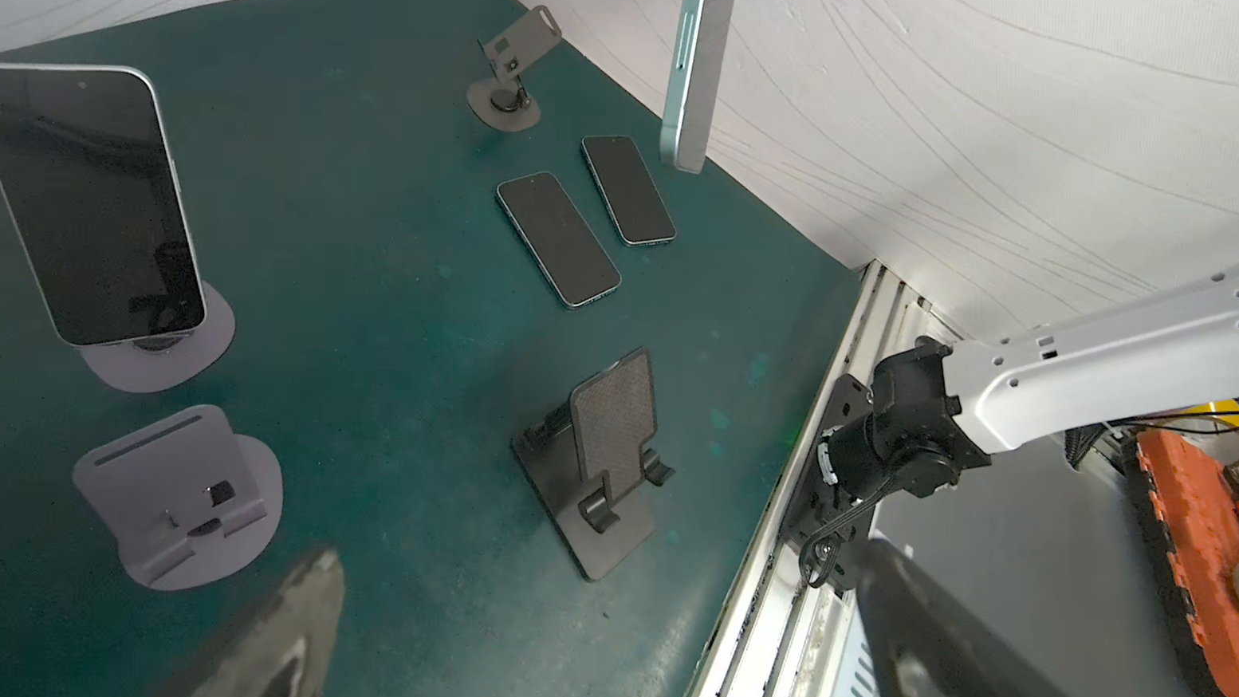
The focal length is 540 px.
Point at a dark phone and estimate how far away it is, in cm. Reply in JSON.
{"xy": [544, 216], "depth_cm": 54.2}
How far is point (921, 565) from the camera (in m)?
0.48
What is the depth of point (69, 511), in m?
0.30
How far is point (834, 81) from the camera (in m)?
0.63
